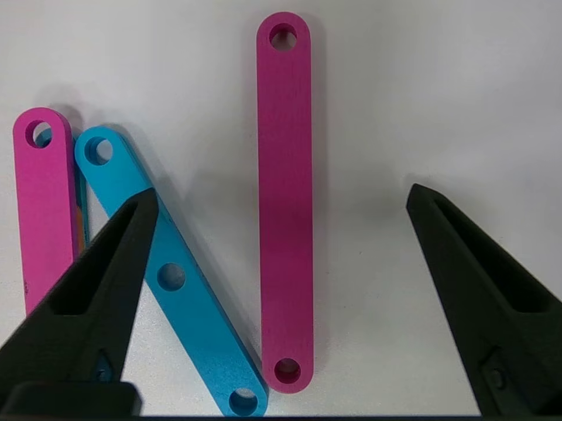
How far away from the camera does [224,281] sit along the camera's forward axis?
0.449ft

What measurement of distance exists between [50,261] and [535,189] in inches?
6.64

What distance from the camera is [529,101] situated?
134mm

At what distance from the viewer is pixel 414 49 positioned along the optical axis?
5.27 inches

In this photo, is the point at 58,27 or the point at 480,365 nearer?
the point at 480,365

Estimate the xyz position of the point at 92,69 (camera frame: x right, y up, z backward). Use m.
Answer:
(-0.069, 0.052, -0.134)

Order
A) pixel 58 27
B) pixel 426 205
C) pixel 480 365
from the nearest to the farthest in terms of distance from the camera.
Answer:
pixel 480 365
pixel 426 205
pixel 58 27

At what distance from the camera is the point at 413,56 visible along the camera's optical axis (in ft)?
0.44

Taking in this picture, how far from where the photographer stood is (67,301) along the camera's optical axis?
0.08 m

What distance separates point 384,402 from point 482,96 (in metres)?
0.11

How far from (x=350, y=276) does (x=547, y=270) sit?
0.07 metres

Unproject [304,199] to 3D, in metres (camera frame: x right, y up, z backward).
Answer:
(0.007, 0.004, -0.127)

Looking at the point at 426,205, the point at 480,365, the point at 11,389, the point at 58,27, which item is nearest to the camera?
the point at 11,389

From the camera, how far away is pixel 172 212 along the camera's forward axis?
0.14 meters

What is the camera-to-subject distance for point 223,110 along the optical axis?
0.14 metres

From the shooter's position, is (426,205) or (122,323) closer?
(122,323)

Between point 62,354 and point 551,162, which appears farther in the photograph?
point 551,162

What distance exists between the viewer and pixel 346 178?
135mm

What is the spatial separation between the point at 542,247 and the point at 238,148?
0.11 metres

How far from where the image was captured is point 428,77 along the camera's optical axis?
134 mm

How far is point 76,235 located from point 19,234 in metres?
0.03

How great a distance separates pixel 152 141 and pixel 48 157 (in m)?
0.04

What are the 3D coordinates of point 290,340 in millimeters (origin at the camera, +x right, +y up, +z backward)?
(3, -44, -129)
